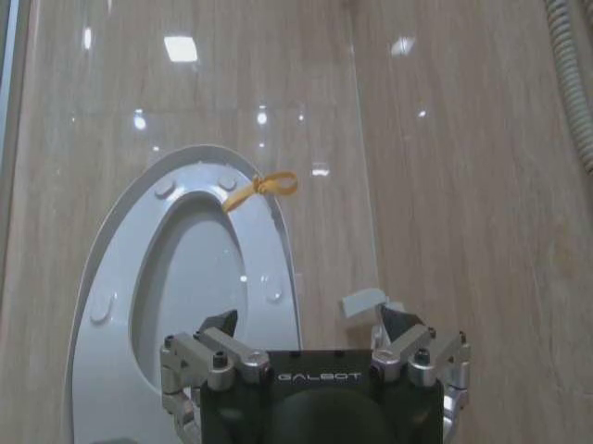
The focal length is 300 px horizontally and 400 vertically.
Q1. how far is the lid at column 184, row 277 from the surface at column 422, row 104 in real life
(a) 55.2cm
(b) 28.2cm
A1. a

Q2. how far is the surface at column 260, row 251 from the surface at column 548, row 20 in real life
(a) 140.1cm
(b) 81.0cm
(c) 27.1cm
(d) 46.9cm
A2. d

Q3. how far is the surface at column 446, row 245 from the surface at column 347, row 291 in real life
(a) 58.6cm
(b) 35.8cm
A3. b

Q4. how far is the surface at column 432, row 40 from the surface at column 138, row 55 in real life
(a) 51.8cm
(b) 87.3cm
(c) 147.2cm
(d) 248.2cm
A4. b

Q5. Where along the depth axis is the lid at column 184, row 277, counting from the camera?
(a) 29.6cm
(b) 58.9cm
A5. b

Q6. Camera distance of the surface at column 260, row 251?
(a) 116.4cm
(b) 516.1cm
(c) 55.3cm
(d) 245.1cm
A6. c

